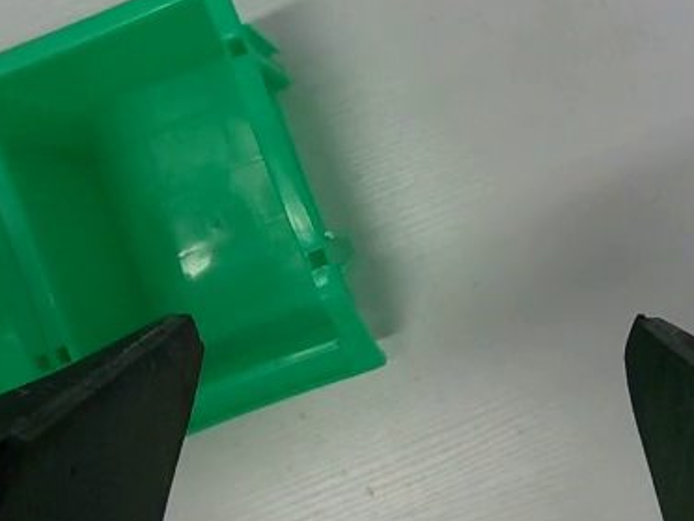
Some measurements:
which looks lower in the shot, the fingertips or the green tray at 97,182 The fingertips
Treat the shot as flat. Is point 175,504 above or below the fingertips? Below
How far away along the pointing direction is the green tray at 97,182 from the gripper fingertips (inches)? Approximately 6.9 in
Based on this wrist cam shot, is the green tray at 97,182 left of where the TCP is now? Yes
